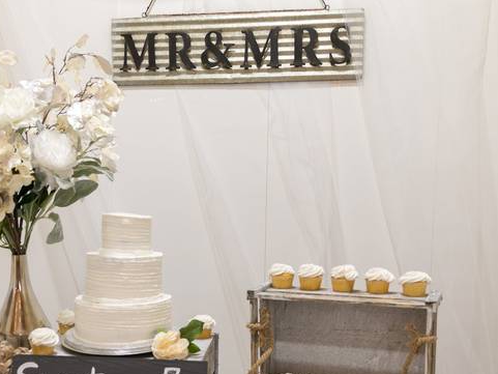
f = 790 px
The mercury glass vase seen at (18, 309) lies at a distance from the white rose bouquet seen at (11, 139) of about 0.37 meters.
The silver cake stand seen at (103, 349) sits 1.54 meters from the camera.
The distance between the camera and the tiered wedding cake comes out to 1.55 meters.
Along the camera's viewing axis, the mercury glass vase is 1.68 meters out.
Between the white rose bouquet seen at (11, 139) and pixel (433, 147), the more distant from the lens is pixel (433, 147).
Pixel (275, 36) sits 2.29 meters from the camera.
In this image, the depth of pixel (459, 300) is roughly 2.28 meters.
